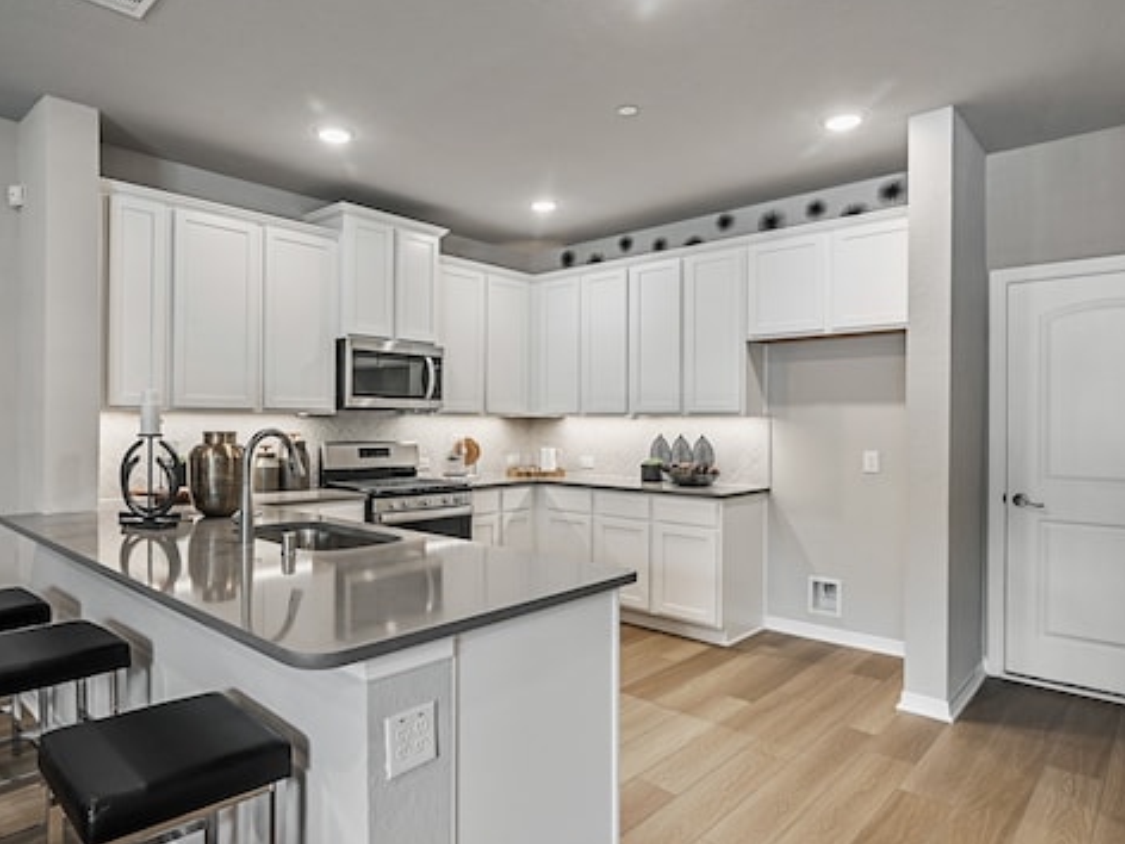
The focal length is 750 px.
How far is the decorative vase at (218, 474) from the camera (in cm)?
295.9
